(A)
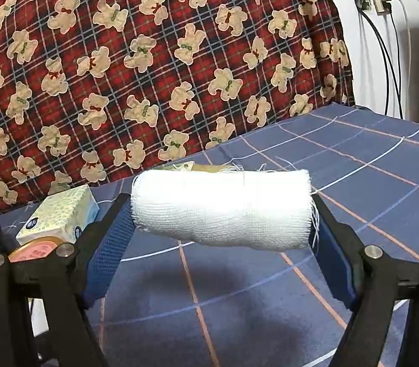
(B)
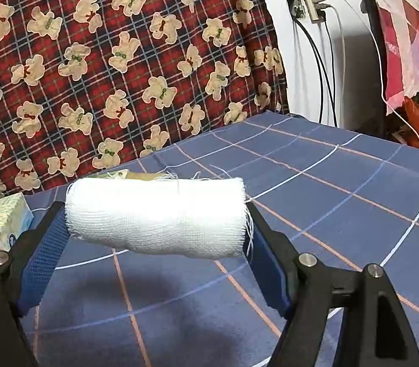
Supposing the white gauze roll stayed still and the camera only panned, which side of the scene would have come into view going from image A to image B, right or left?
right
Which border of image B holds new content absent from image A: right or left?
right
